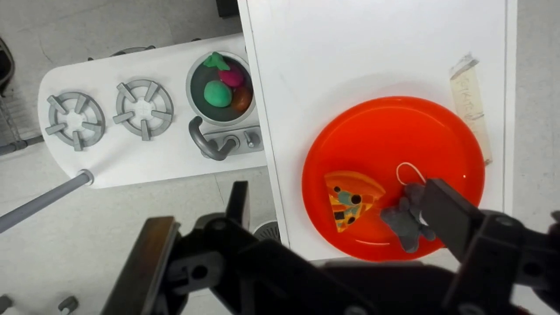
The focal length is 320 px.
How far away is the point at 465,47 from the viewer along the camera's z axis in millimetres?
316

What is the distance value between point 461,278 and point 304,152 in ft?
0.91

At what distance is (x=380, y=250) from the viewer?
0.36 m

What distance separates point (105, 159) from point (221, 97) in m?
0.33

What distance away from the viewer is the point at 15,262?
4.858ft

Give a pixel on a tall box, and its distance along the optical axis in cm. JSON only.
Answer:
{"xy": [371, 52], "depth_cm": 32.5}

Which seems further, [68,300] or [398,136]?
[68,300]

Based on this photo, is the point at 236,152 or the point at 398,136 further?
the point at 236,152

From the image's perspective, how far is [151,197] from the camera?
1341 millimetres

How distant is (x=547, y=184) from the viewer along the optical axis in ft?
3.81

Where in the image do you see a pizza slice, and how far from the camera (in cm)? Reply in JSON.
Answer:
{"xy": [349, 199], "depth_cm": 34.1}

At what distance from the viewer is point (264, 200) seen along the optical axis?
1311 mm

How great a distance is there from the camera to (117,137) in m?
0.78

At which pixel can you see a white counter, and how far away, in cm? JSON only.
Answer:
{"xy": [175, 164], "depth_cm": 79.0}

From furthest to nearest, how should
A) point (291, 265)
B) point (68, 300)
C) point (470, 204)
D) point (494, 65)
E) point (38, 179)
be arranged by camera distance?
point (68, 300) → point (38, 179) → point (494, 65) → point (470, 204) → point (291, 265)

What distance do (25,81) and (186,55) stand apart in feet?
3.07

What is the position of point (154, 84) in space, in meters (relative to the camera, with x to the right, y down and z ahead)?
(-0.283, -0.165, 0.726)

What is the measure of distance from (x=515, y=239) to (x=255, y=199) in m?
1.23

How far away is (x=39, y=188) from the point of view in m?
1.36

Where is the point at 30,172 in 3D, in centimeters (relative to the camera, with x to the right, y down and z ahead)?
(-104.1, 6.2, 134.5)

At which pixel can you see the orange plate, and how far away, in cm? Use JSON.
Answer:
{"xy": [385, 131], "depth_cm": 33.7}

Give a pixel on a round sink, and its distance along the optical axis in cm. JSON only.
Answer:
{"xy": [197, 80], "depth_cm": 74.1}

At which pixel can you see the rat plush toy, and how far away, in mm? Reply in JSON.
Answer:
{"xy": [403, 223], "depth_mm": 331}
